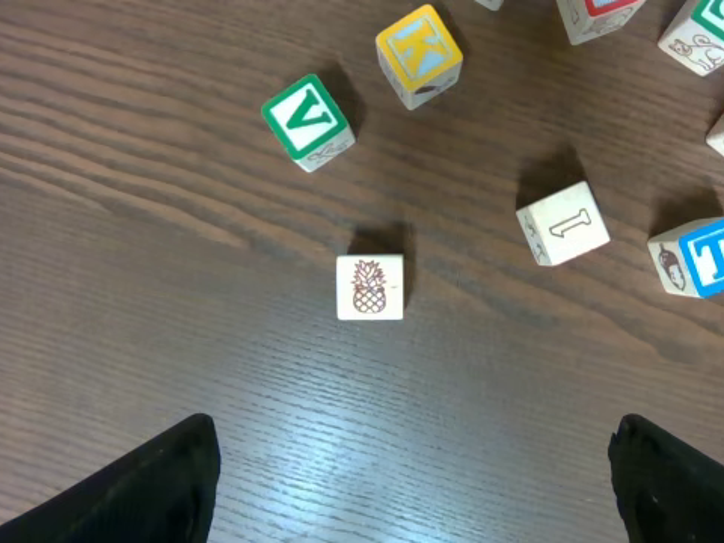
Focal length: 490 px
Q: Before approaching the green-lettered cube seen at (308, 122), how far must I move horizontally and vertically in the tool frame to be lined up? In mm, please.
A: left by 45, then up by 36
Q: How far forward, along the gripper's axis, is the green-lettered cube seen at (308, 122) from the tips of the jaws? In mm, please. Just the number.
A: 156
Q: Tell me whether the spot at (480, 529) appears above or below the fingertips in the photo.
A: below
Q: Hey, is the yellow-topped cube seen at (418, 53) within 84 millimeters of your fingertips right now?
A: no
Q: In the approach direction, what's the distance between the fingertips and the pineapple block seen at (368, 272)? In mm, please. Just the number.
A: 129
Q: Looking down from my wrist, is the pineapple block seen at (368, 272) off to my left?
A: yes
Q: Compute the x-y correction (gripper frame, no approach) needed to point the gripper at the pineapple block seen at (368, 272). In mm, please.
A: left by 18, then down by 26
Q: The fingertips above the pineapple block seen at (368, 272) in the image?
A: no
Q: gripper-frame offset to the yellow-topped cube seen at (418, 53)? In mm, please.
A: right by 4, then up by 64, then forward by 170
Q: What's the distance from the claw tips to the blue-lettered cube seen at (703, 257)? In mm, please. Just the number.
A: 190
